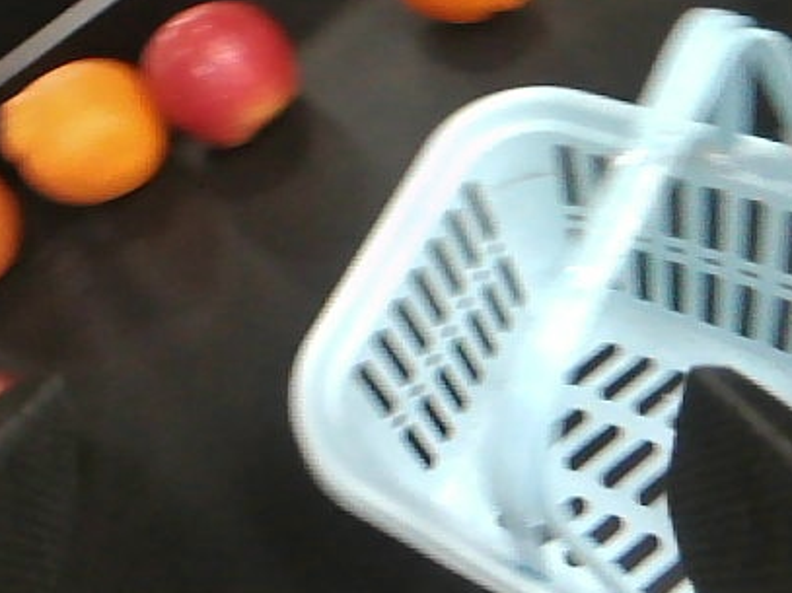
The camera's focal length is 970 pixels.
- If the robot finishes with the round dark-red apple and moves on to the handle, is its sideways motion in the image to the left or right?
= right
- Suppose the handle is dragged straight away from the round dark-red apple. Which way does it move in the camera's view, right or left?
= right
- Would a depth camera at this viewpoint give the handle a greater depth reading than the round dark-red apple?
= no
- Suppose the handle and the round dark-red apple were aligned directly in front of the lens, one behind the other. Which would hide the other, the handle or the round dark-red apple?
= the handle
